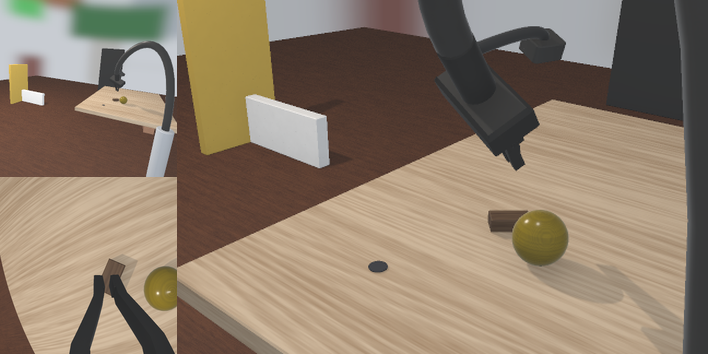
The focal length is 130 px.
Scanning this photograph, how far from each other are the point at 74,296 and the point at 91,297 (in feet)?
0.113

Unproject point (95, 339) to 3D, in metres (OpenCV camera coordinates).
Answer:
(0.016, 0.148, 0.239)

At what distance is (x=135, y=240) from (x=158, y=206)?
0.088 meters

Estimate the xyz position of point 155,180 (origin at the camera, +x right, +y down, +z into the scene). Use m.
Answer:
(0.149, -0.182, 0.224)

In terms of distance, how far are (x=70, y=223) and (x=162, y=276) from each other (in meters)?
0.202

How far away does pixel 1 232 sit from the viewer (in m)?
0.328

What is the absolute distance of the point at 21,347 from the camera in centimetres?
113.7

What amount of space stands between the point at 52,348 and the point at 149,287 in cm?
25.2

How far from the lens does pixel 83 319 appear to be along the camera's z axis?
89mm

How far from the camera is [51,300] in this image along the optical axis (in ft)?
0.881

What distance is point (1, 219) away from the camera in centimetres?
33.3

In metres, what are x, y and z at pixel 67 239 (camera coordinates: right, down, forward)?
(-0.043, -0.053, 0.267)

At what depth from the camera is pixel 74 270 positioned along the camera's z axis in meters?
0.259

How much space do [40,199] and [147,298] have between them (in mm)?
322

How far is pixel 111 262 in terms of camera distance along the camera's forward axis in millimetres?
222

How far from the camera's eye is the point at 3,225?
1.078 ft

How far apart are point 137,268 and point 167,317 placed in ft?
0.369

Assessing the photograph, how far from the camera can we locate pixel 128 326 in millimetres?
224
